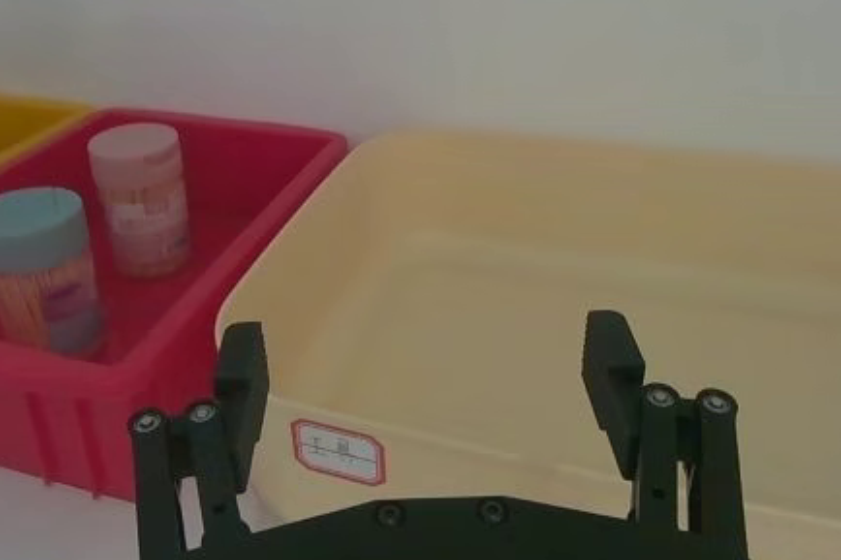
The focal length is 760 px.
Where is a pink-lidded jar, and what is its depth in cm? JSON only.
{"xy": [134, 159], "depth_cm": 40.8}
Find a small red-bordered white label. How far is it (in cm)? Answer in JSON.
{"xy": [328, 450], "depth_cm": 23.4}
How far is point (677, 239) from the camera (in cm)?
43.5
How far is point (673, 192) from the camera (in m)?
0.427
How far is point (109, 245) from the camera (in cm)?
46.6
